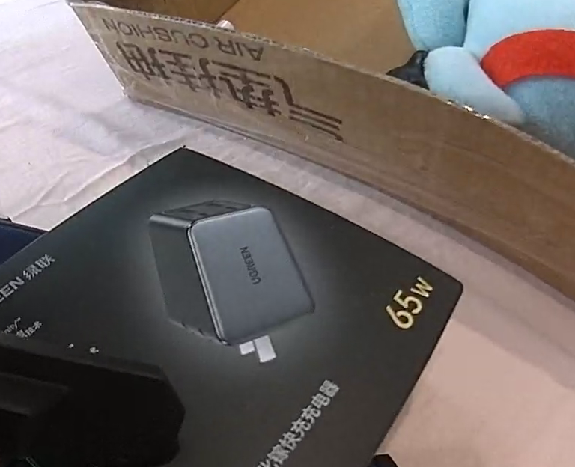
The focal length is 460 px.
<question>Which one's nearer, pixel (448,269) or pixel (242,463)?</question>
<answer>Pixel (242,463)</answer>
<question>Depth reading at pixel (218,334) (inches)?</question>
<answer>4.4 in</answer>
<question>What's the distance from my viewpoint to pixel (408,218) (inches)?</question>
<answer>7.8 in</answer>
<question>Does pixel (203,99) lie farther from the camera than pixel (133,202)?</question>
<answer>Yes</answer>
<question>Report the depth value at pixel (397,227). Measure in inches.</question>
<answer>7.6 in</answer>
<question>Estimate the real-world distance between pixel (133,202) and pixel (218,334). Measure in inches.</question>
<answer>2.2 in</answer>
